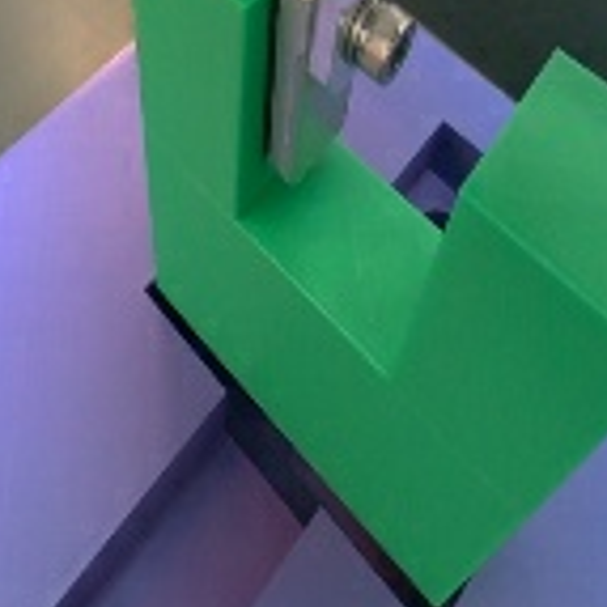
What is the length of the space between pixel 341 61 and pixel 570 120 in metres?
0.038

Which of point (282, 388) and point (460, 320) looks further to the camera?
point (282, 388)

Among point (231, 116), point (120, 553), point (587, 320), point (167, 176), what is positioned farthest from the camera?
point (120, 553)

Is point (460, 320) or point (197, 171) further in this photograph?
point (197, 171)

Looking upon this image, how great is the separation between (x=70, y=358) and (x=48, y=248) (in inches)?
1.17

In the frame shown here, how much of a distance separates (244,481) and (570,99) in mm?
125

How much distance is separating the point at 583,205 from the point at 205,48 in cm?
6.7

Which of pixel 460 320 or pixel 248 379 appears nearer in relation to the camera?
pixel 460 320

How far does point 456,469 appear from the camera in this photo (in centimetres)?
14.0

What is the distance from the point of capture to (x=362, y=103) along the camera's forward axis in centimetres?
23.4

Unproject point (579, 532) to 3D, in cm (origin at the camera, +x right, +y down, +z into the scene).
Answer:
(7.0, 4.4, 18.7)

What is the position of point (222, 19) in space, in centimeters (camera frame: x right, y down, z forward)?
(-1.4, -3.8, 11.4)

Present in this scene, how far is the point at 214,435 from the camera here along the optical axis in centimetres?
19.8

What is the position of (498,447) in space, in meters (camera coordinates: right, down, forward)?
(0.034, 0.019, 0.127)

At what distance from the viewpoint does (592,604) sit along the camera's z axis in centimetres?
18.0

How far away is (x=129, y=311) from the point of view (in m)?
0.192

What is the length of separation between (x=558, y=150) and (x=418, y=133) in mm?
130

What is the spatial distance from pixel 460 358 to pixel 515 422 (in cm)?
1.2

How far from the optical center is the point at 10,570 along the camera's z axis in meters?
0.161

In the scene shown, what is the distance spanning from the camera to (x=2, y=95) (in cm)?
28.3

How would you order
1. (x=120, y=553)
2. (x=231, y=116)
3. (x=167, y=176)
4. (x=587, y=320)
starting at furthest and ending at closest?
(x=120, y=553), (x=167, y=176), (x=231, y=116), (x=587, y=320)

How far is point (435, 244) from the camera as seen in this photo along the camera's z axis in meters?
0.154

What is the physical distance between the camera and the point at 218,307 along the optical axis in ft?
0.578
